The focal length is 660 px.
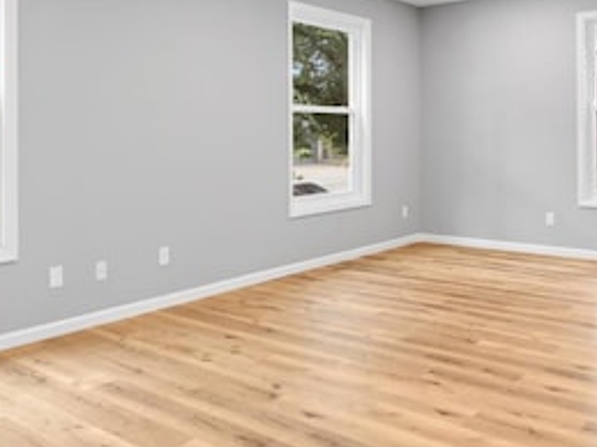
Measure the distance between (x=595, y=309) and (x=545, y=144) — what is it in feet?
7.72

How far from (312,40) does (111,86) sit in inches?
93.0

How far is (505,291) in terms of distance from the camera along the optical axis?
16.8 ft

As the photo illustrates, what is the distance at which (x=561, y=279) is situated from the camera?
214 inches

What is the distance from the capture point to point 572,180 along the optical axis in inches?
246

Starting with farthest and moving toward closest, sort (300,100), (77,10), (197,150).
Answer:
(300,100) → (197,150) → (77,10)

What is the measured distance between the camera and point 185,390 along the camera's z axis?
333 cm

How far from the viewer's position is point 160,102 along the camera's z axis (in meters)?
4.67

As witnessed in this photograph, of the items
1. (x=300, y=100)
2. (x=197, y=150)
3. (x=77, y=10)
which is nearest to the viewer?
(x=77, y=10)

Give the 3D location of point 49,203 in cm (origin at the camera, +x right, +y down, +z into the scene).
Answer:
(-149, -14, 412)

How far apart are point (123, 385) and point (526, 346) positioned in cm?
219

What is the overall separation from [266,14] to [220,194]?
1.58 metres

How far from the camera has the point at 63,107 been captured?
13.5 feet

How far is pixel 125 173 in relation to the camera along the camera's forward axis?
450 centimetres

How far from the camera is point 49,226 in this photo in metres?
4.13

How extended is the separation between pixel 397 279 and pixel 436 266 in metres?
0.68

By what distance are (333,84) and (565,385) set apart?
3.93 metres

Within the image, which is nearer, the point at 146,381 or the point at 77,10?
the point at 146,381

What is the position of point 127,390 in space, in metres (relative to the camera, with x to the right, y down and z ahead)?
(-0.80, 0.77, 3.35)

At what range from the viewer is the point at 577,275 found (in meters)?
5.58

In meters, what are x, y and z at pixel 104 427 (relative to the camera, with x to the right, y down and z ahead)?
(-0.80, 0.83, 2.96)

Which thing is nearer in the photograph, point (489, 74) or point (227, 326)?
point (227, 326)

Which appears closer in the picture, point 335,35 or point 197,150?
point 197,150
